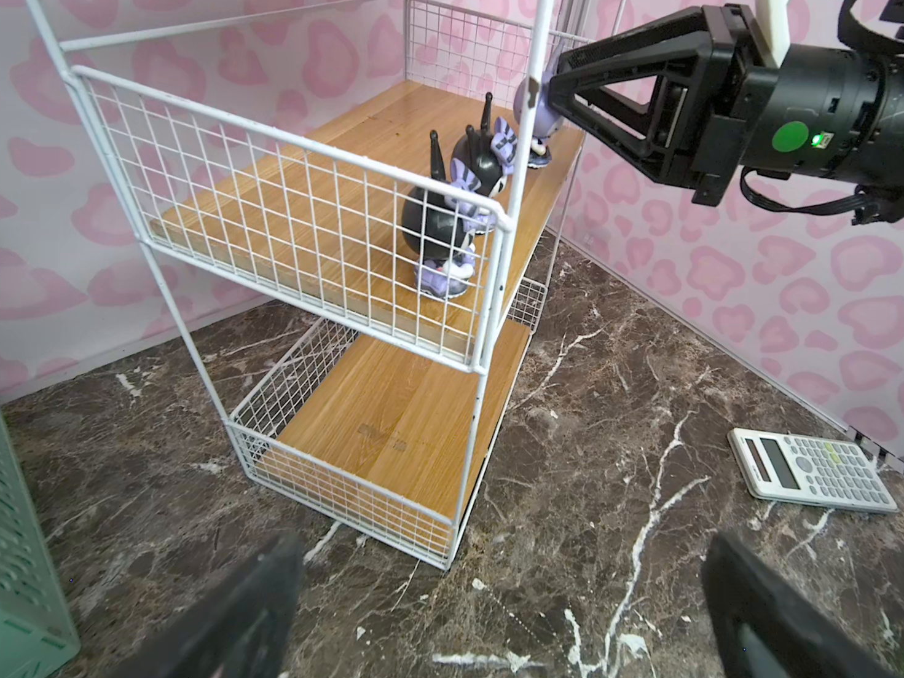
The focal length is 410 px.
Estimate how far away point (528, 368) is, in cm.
52.7
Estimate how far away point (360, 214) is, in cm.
24.8
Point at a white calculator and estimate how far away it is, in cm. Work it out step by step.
Position in the image: (801, 469)
Edges: (738, 461), (880, 480)
Span in the image = √((880 − 738)² + (480 − 461)²) = 143 px
Real span ≈ 17.3 cm
Distance from the camera = focal length × real span ÷ span in the image = 410 × 17.3 ÷ 143 = 49.6 cm
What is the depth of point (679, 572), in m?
0.384
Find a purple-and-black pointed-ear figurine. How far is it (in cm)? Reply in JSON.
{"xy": [547, 120], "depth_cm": 25.1}
